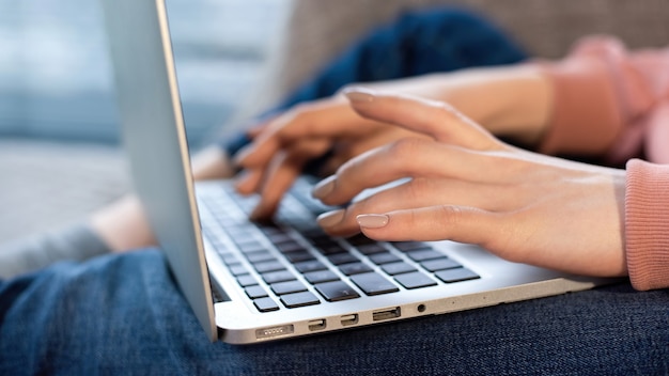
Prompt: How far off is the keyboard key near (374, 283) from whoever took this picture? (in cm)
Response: 57.2 cm from the camera.

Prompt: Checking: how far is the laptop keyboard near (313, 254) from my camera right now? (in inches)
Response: Close to 24.9 in.

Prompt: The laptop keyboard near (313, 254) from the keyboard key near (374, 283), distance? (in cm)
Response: Estimated: 6.9 cm.

